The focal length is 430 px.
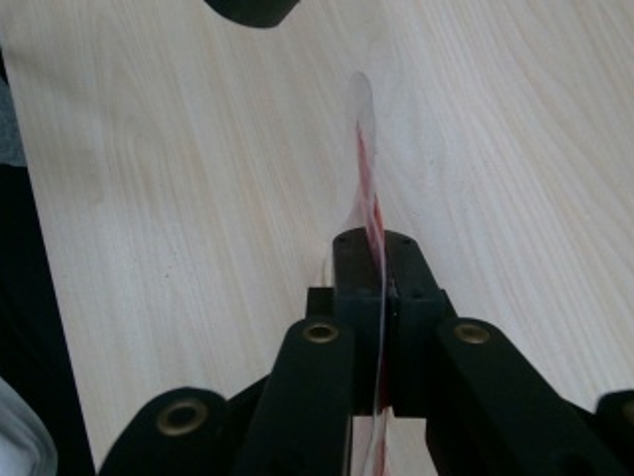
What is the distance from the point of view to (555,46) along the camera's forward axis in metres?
0.30

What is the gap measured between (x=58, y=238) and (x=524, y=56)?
0.34 m

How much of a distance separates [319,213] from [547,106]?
0.588ft

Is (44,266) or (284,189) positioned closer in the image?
(284,189)

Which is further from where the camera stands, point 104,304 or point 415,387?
point 104,304

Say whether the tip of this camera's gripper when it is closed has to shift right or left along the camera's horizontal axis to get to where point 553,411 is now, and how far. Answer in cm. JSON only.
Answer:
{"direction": "right", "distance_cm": 1.6}

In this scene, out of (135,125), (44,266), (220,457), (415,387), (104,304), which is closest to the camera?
(220,457)

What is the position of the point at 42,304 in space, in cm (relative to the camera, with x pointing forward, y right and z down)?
(33.5, -20.9, 5.1)

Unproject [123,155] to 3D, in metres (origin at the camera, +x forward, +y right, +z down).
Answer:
(0.284, -0.125, -0.053)

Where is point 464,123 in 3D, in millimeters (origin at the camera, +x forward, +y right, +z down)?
(292, 102, -78)

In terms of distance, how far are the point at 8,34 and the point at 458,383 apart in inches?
14.45

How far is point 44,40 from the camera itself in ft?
0.98

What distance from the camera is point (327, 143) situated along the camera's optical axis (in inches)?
11.33

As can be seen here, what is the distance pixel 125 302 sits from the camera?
0.27 m

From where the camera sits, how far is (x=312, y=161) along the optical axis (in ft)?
0.94

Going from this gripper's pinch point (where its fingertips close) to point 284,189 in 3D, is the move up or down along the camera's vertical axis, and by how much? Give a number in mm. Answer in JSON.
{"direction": "up", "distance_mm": 38}

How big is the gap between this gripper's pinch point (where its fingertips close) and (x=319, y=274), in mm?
161

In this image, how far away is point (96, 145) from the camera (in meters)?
0.28

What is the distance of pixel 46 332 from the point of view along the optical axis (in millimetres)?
334

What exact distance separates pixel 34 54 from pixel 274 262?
0.710 ft

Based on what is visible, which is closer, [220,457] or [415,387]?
[220,457]

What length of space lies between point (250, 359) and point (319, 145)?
0.14 m

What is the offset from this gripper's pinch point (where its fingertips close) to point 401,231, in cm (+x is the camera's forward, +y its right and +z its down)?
(16.5, 4.1, -1.1)

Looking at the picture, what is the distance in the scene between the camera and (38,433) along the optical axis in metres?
0.30

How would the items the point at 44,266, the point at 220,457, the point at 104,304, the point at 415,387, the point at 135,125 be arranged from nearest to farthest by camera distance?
the point at 220,457 < the point at 415,387 < the point at 104,304 < the point at 135,125 < the point at 44,266

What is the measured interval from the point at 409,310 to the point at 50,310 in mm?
341

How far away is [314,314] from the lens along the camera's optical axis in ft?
0.28
